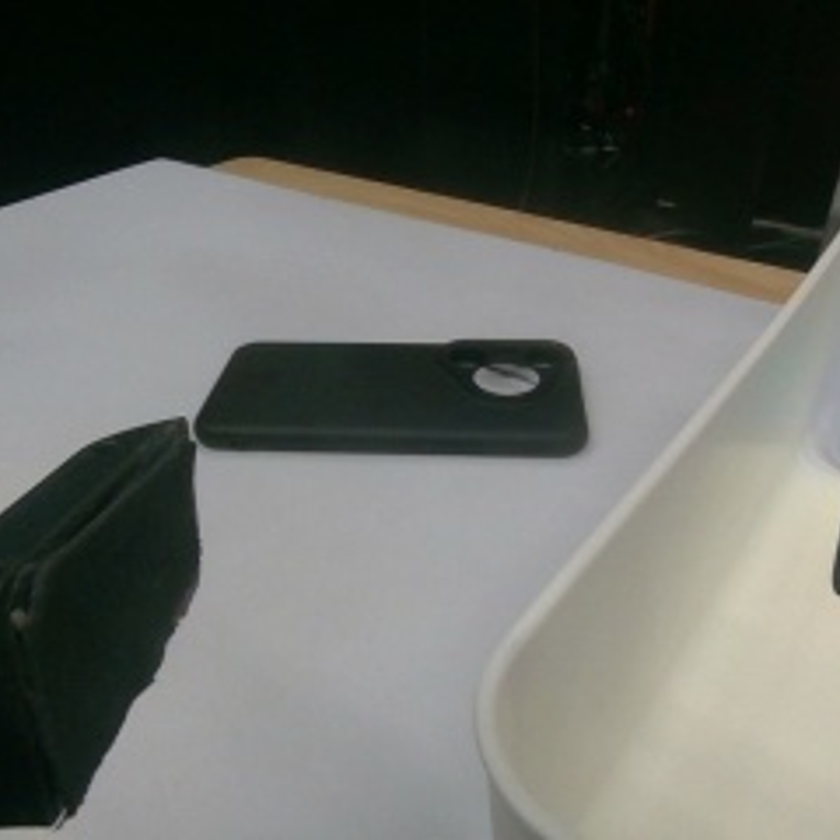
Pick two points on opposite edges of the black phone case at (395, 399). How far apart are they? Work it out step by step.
Real size ≈ 16.1 cm
Opposite edges: (208, 399), (582, 399)
Size in pixels = 582 − 208 = 374 px
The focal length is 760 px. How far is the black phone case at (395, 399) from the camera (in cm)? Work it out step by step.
Depth = focal length × real size ÷ size in pixels = 760 × 16.1 ÷ 374 = 32.7 cm
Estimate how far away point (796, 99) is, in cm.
154.7
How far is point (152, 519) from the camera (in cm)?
8.2
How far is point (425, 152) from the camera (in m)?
1.579
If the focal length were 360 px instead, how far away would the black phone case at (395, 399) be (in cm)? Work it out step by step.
Depth = focal length × real size ÷ size in pixels = 360 × 16.1 ÷ 374 = 15.5 cm
